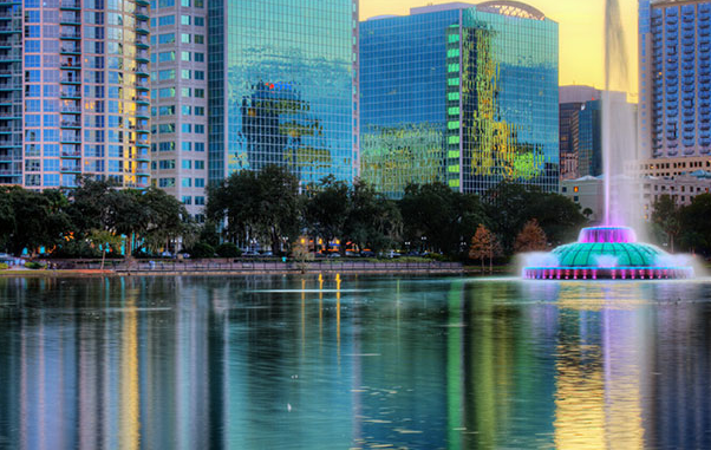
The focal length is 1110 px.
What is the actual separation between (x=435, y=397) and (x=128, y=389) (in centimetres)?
849

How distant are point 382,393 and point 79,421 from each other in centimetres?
787

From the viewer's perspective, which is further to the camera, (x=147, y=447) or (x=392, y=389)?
(x=392, y=389)

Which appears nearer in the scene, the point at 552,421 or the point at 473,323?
the point at 552,421

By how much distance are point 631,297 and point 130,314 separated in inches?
1374

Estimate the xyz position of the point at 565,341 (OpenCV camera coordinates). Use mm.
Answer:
(8147, 4549, 42762)

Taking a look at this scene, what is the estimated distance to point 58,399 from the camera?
2864 cm

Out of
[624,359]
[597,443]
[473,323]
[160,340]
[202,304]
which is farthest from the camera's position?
[202,304]

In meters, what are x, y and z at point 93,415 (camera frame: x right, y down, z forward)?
(-6.09, 4.43, 26.15)

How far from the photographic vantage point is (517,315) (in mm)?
57669

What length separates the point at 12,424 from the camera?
24981mm

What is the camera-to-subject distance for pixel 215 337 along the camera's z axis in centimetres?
4614

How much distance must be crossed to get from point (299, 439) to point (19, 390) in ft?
36.1

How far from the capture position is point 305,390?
30.0 m

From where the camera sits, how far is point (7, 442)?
903 inches

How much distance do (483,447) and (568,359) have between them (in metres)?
15.5

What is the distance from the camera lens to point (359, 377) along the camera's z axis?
32611mm

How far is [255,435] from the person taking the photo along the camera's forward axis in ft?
76.5

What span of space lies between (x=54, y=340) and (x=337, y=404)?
21093mm

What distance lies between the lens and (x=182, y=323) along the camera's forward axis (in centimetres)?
5424

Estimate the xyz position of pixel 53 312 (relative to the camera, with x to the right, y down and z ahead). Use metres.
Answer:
(-17.02, 4.94, 63.41)

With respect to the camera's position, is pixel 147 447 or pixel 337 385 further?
pixel 337 385

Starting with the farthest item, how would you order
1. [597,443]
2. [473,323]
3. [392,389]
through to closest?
[473,323]
[392,389]
[597,443]
